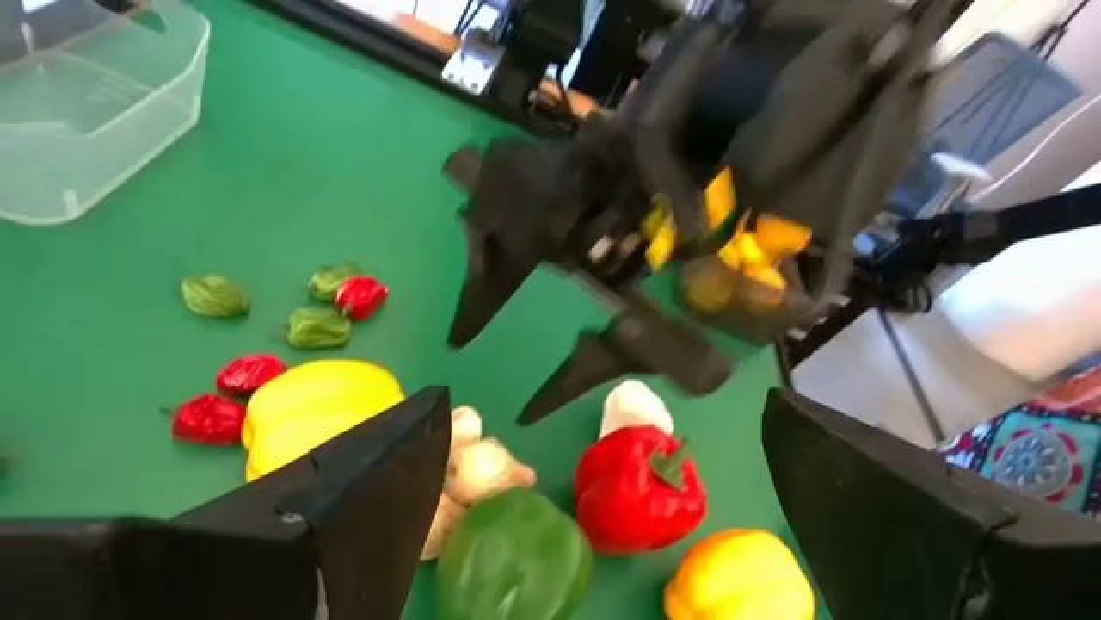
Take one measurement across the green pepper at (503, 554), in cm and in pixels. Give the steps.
Physical size ≈ 7.7 cm
Edge pixels: (441, 554), (590, 554)
Apparent size = 590 - 441 = 149 px
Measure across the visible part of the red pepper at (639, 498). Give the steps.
Physical size ≈ 7.2 cm
Edge pixels: (608, 435), (663, 546)
Apparent size = √((663 - 608)² + (546 - 435)²) = 124 px
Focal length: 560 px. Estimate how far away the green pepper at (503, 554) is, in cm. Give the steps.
Distance from the camera = focal length × physical size / apparent size = 560 × 7.7 / 149 = 28.9 cm
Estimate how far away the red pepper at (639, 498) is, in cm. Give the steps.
Distance from the camera = focal length × physical size / apparent size = 560 × 7.2 / 124 = 32.5 cm
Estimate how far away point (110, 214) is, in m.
0.378
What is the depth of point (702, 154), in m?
0.240
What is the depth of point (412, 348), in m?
0.413
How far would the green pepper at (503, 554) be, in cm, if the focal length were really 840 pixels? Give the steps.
Distance from the camera = focal length × physical size / apparent size = 840 × 7.7 / 149 = 43.4 cm
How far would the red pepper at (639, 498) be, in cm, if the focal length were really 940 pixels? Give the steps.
Distance from the camera = focal length × physical size / apparent size = 940 × 7.2 / 124 = 54.6 cm
